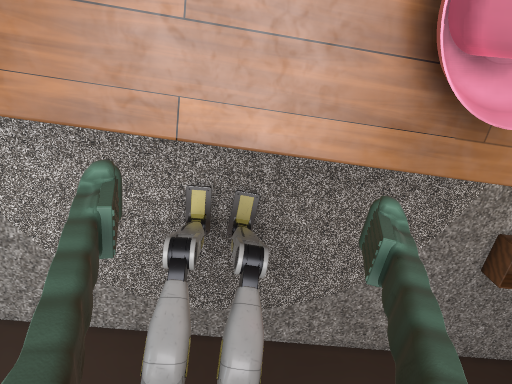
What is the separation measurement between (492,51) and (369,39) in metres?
0.176

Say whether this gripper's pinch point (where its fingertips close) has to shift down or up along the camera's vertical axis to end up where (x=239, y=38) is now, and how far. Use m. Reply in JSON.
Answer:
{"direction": "up", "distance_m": 0.256}

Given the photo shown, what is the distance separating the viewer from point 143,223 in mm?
1493

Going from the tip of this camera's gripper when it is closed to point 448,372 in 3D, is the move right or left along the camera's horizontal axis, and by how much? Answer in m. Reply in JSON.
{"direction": "right", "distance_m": 0.054}

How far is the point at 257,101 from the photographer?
58.6cm

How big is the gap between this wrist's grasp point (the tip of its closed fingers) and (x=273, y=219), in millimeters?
1346

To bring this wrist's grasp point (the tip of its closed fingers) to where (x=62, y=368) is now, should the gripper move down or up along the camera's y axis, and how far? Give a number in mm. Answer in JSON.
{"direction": "down", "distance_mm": 31}

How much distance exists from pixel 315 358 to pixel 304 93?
5.137ft

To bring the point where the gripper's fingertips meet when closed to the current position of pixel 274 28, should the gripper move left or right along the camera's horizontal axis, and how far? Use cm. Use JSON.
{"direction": "right", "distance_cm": 3.4}

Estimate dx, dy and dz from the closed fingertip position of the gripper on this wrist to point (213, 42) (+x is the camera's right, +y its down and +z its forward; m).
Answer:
(-0.064, -0.249, 0.370)

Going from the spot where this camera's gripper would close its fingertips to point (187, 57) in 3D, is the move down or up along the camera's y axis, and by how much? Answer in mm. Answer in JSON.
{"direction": "up", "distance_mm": 228}

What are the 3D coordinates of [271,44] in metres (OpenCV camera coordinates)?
(0.025, -0.241, 0.551)

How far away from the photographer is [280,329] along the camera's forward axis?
1.773 meters

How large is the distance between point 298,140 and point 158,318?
1.841ft

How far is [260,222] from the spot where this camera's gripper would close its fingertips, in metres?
1.348

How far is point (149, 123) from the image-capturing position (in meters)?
0.593

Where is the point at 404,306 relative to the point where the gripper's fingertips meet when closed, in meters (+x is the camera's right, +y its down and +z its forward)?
(0.054, 0.031, -0.065)

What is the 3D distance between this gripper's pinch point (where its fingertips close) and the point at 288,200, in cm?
131.3

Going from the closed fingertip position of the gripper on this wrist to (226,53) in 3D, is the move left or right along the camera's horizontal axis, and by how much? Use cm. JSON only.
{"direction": "left", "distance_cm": 4.4}

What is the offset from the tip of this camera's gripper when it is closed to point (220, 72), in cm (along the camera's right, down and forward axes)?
(-5.5, -20.7, 38.8)
